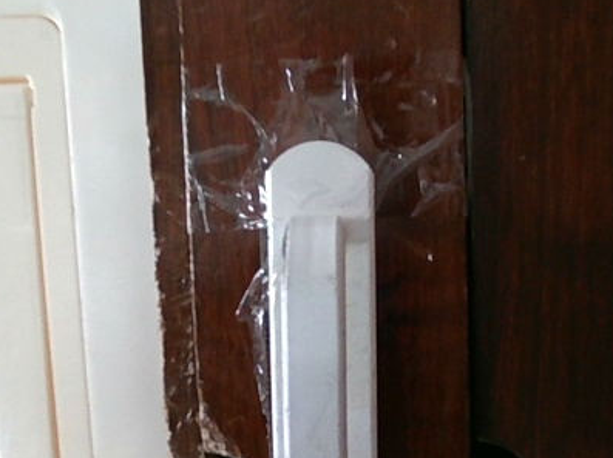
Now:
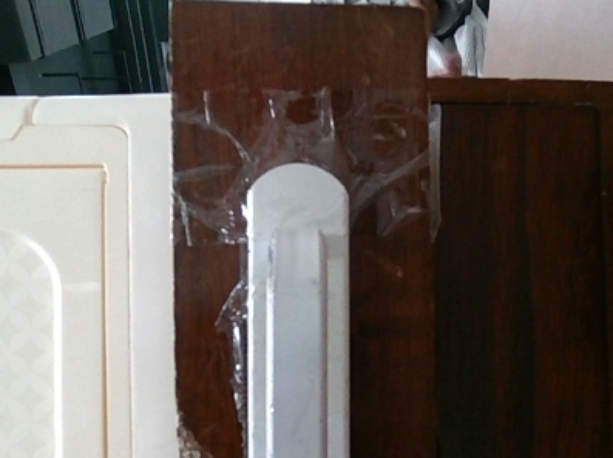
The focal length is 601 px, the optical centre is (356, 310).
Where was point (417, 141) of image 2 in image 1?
moved
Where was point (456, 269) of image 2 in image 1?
[566, 227]
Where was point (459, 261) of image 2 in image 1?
[571, 215]
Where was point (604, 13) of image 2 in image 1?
out of view
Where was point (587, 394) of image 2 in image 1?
out of view
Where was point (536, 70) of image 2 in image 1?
out of view
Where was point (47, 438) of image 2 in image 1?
out of view
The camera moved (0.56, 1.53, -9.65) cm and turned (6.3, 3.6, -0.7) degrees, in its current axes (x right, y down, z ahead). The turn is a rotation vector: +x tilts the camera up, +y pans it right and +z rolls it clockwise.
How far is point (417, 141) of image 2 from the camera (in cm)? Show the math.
Match in image 1: it moved, so can't triangulate
Depth by eye ≈ 18.5 cm
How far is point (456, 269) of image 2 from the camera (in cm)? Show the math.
Match in image 1: (566, 227)
Lens distortion: small
With the camera's turn undone = (566, 227) rotated by (-6.3, -3.6, 0.7) degrees = (523, 297)
Shift in x = 523 − 456 = 67 px
Pixels from centre = 523 − 356 = 167 px
Depth = (focal length × move right − pixels from centre × move ahead) ÷ shift = (601 × 0.56 − 167 × (-9.65)) ÷ 67 = (336.56 − (-1611.55)) ÷ 67 = 1948.11 ÷ 67 = 29.1 cm
